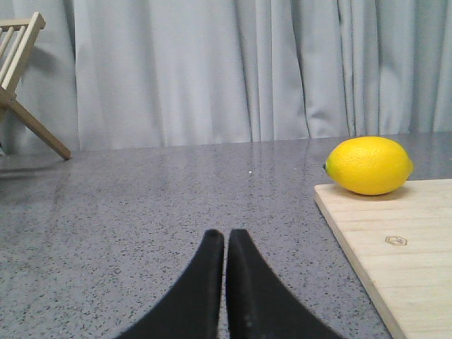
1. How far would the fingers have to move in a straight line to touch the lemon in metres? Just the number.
0.291
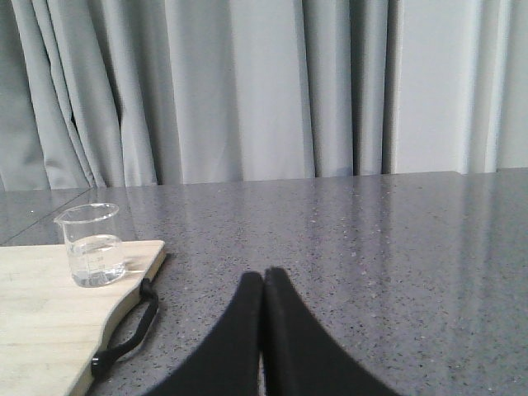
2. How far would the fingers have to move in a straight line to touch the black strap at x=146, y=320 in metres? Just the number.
0.222
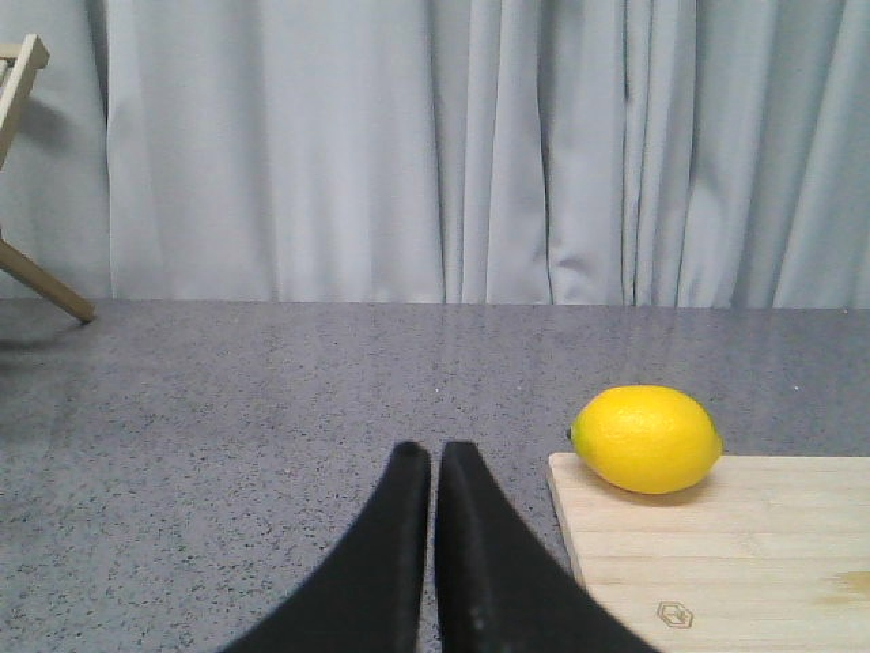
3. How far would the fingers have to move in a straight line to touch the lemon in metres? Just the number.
0.312
